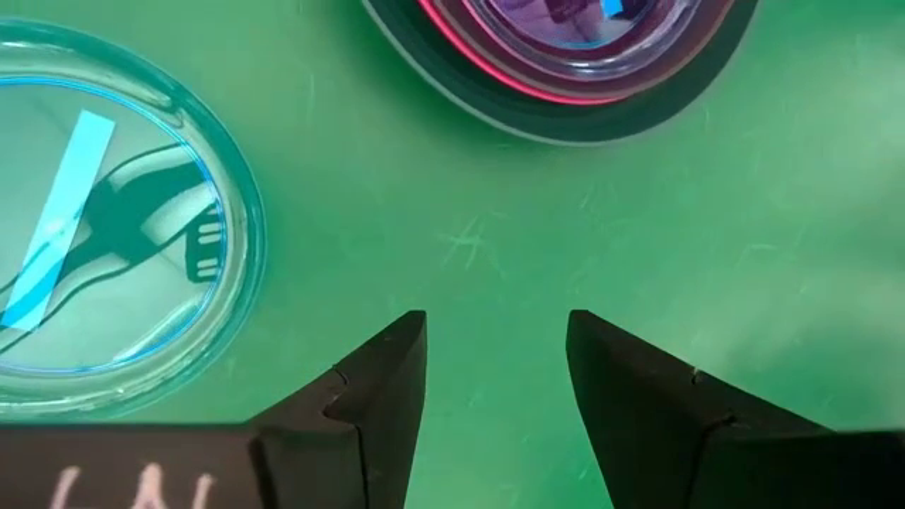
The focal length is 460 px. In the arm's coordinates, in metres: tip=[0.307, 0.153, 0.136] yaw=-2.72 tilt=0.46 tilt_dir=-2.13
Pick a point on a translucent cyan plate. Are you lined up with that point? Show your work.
Translucent cyan plate: pixel (133, 218)
Where the gripper would land: (374, 272)
Error right in the picture ≈ -0.104 m
Error up in the picture ≈ 0.028 m
Picture right, in the arm's axes = (cos(yaw), sin(yaw)) = (cos(-2.72), sin(-2.72)) = (-0.912, -0.409)
Picture up, in the arm's axes = (-sin(yaw), cos(yaw)) = (0.409, -0.912)
Move = error right * picture right + error up * picture up = -0.104 * (-0.912, -0.409) + 0.028 * (0.409, -0.912) = (0.106, 0.017) m
Target = tip + move = (0.307, 0.153) + (0.106, 0.017) = (0.413, 0.170) m
Distance to move = sqrt(0.106^2 + 0.017^2) = 0.107 m
Lined up (within 0.02 m)? 0.107 >= 0.02, so no
